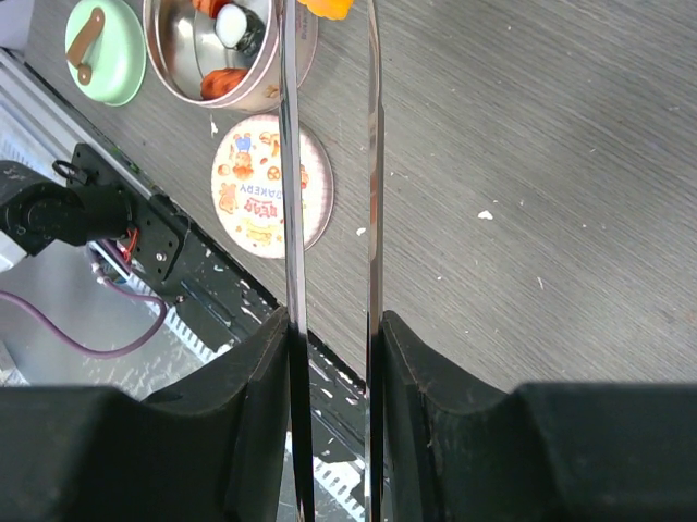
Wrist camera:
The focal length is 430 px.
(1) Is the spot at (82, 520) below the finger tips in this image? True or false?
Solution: true
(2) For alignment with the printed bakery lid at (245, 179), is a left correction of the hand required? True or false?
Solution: true
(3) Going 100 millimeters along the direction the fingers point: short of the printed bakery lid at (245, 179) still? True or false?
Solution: true
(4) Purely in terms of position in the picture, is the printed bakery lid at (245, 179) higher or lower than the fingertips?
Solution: higher
